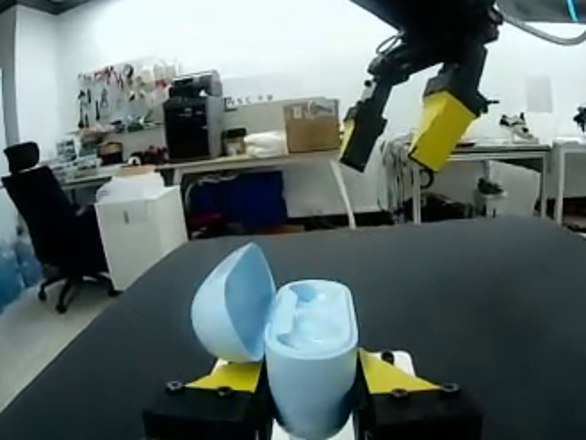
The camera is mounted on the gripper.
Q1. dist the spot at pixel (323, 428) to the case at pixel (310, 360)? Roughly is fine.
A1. That's roughly 3 cm.

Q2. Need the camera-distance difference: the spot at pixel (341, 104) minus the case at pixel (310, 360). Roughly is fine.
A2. By about 286 cm.

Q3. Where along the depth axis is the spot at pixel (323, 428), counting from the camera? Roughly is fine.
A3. That's 10 cm.

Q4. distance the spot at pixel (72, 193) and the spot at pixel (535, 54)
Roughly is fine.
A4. 443 cm

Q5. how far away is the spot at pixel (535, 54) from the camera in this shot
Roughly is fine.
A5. About 254 cm from the camera.

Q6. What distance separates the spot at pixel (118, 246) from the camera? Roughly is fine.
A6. The spot at pixel (118, 246) sits about 215 cm away.

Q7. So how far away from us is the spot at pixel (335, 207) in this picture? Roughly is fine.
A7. That's 315 cm.

